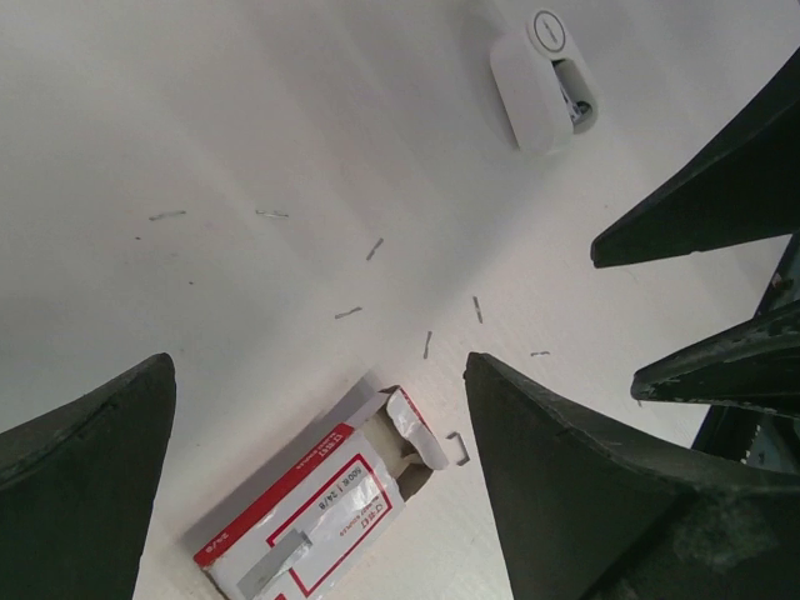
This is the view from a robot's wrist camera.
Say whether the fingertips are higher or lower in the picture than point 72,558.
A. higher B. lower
A.
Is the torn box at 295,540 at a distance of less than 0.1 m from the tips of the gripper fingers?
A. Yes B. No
A.
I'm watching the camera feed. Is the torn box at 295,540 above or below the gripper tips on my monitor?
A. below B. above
A.
